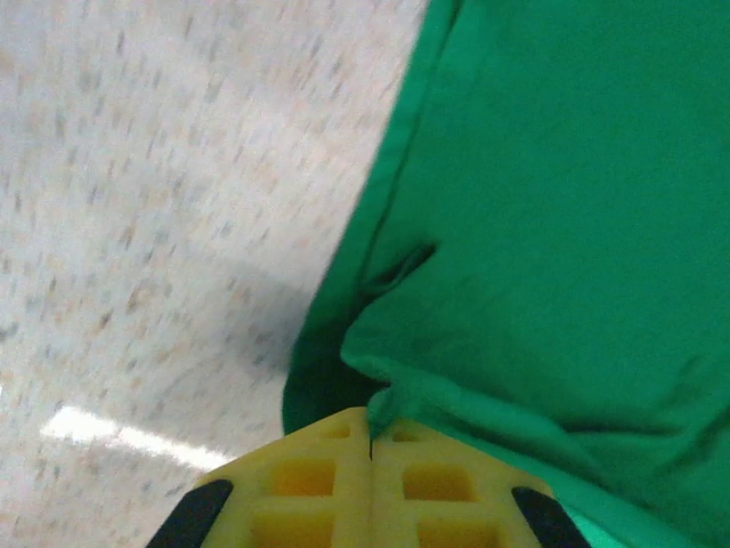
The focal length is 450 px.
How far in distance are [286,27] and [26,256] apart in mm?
111

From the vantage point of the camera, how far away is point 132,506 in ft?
0.50

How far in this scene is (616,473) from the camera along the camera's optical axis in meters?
0.26

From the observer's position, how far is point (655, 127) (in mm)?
234

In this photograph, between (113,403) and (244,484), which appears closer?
(244,484)

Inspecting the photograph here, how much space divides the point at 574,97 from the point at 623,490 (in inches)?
8.74

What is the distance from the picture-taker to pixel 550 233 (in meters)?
0.22

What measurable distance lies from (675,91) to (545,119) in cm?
8.8

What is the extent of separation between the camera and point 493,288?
0.701 ft

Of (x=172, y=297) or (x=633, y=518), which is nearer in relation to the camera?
(x=172, y=297)

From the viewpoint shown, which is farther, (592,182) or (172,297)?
(592,182)

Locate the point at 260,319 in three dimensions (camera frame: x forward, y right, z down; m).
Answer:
(0.164, -0.038, 0.017)

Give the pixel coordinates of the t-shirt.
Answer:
(548, 217)

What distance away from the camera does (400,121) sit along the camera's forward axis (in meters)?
0.18

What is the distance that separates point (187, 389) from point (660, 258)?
25.8 centimetres

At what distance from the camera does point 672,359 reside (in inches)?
10.53

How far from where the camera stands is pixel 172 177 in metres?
0.14

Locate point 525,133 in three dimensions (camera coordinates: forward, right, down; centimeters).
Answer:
(20.5, 7.4, -6.5)
